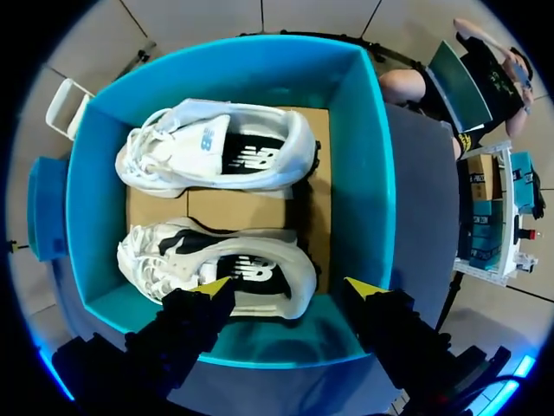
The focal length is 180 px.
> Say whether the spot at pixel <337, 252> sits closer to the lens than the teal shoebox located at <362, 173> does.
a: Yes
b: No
b
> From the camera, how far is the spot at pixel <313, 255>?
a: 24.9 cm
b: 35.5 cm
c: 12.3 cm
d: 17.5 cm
a
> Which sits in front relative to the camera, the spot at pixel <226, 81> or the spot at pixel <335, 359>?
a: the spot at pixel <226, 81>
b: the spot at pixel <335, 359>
b
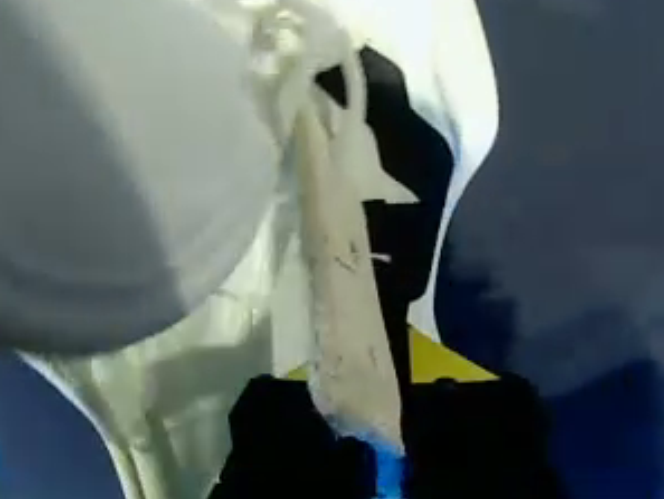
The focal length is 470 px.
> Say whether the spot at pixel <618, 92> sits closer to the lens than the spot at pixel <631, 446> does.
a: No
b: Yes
b
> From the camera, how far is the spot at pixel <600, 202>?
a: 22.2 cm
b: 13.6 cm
a
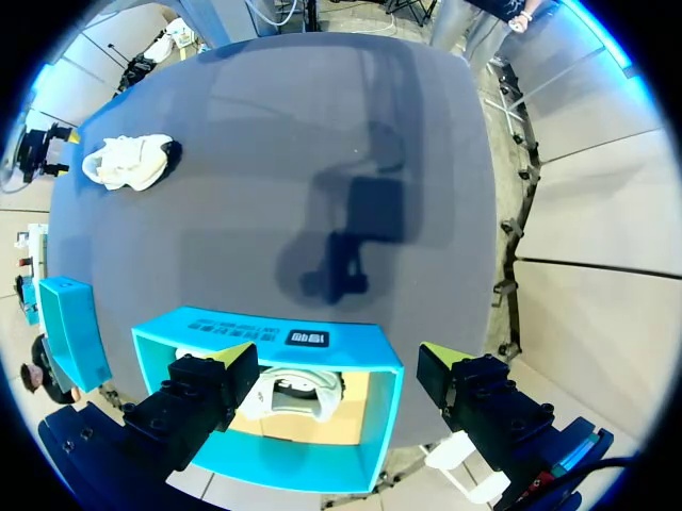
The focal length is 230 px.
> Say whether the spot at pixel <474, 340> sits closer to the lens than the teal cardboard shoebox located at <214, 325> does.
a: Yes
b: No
b
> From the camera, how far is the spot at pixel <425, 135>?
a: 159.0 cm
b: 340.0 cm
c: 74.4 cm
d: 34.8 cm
d
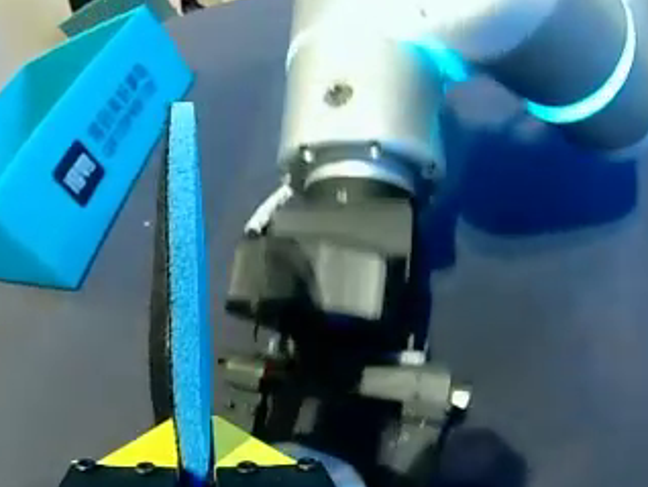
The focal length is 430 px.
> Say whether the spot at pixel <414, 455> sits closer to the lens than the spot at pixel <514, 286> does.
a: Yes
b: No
a
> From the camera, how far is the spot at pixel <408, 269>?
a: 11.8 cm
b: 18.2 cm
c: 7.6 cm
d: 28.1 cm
b
